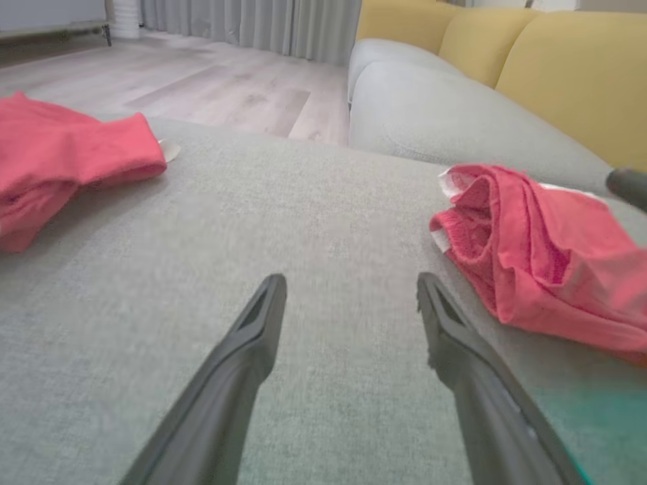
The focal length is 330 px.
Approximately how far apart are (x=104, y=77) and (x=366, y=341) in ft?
7.179

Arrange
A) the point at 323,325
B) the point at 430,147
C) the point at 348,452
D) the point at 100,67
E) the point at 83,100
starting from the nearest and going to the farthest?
the point at 348,452 < the point at 323,325 < the point at 430,147 < the point at 83,100 < the point at 100,67

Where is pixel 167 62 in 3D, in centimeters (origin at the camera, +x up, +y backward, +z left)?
(119.9, -229.4, 103.3)

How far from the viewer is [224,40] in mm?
3359

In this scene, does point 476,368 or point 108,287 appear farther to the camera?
point 108,287

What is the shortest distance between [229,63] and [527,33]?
2.076m

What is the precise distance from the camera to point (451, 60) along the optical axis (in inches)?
82.59

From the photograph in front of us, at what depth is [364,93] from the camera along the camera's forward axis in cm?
107.5

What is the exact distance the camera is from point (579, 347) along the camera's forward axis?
178mm

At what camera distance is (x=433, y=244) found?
0.786 ft

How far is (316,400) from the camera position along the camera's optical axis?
0.470 ft

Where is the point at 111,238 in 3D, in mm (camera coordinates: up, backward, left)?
(2, -209, 128)

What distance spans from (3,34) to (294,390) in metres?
2.401

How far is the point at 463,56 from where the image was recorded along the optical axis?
6.168 feet

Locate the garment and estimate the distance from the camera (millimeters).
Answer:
[566,269], 147 millimeters

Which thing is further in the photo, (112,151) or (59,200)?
(112,151)

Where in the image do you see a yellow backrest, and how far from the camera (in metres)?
(626, 81), 0.731 metres

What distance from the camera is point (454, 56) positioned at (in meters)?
2.029

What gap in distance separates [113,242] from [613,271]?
282 millimetres
